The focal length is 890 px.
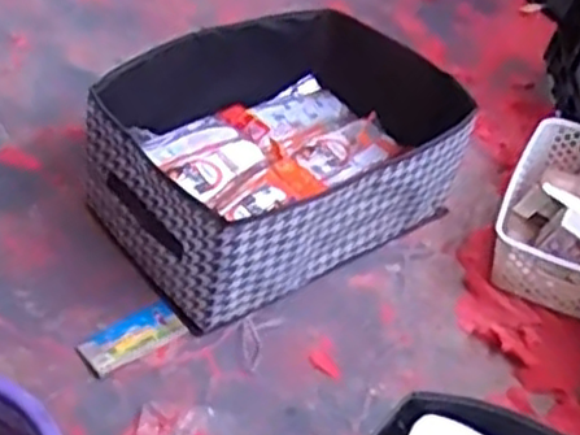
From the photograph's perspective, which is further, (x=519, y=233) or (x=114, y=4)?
(x=114, y=4)

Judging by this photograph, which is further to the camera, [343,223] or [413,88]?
[413,88]

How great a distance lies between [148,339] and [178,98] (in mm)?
341

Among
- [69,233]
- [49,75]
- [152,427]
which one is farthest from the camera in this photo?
[49,75]

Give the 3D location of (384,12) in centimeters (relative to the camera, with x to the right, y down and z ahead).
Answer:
(18.1, -39.3, 172.0)

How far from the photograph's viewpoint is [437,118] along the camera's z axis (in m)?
1.231

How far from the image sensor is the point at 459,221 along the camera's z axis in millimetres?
1263

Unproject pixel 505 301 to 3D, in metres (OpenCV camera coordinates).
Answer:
(0.277, 0.109, 1.162)

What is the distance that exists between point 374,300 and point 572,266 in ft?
0.833

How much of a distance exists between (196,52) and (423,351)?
0.485 meters

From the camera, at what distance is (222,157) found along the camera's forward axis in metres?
1.180

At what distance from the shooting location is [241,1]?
1620mm

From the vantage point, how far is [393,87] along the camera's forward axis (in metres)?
1.264

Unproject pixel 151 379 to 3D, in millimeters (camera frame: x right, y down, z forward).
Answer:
(-157, 183, 992)

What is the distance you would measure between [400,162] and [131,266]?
36.2cm

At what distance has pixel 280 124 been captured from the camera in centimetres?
127.0

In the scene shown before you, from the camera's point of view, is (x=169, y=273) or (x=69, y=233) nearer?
(x=169, y=273)

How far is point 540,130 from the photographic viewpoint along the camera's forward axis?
129.1 cm

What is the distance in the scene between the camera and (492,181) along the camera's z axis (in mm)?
1350

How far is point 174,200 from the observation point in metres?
0.991

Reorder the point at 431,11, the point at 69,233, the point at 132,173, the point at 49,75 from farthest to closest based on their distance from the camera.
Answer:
the point at 431,11 > the point at 49,75 > the point at 69,233 > the point at 132,173

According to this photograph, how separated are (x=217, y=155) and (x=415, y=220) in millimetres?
280

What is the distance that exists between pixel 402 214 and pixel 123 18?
0.643 metres
